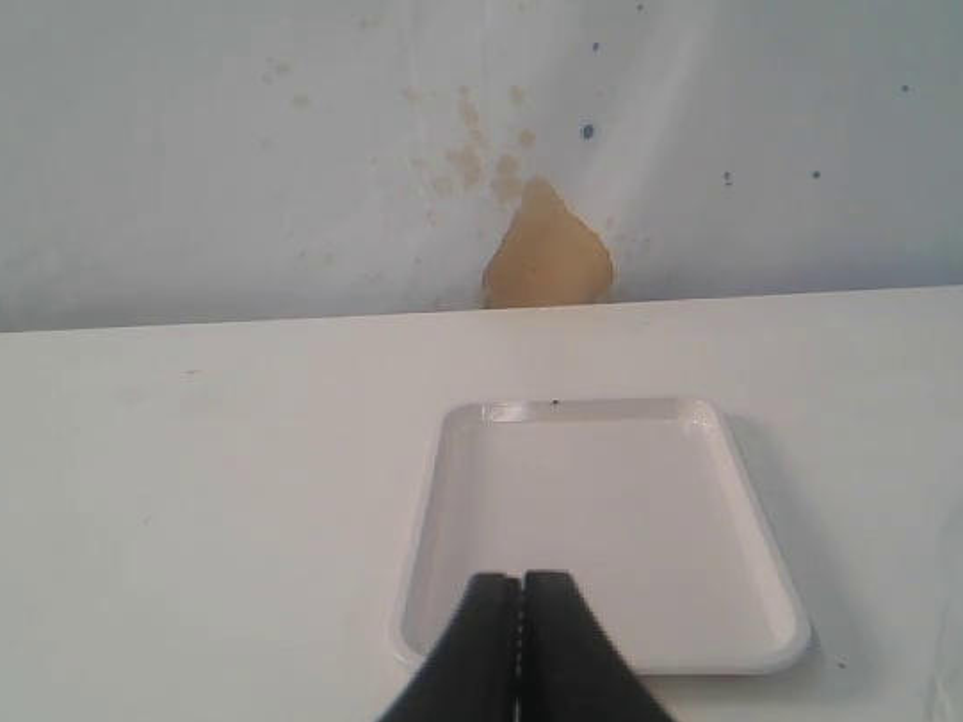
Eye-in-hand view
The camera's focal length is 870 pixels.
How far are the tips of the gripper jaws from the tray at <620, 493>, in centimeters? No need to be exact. 37 cm.
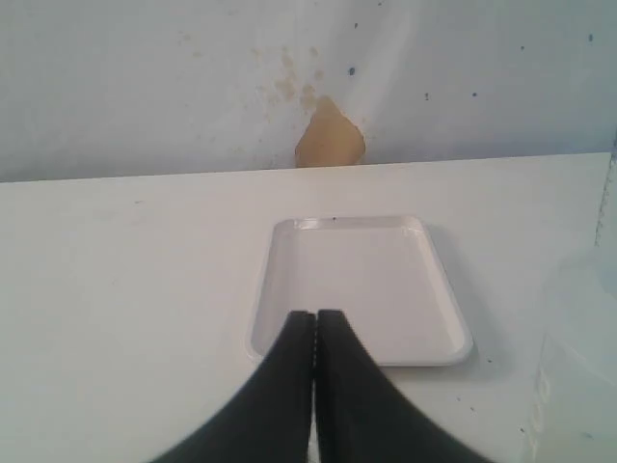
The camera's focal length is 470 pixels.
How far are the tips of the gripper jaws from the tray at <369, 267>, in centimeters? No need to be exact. 37 cm.
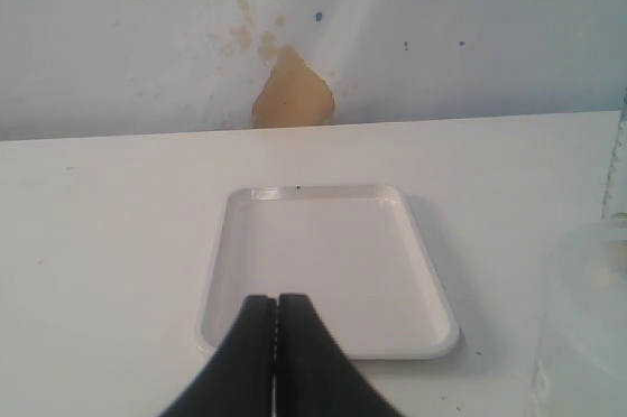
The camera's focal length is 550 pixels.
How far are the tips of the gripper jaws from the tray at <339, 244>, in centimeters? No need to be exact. 37 cm.
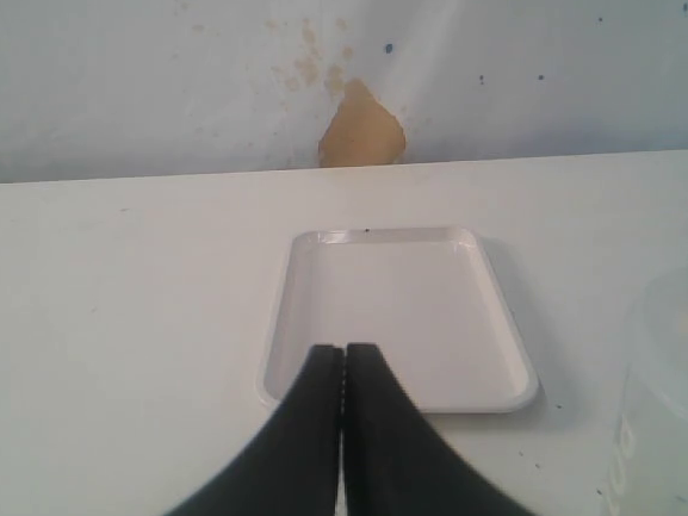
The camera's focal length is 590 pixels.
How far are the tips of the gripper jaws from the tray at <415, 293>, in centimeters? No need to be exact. 36 cm.
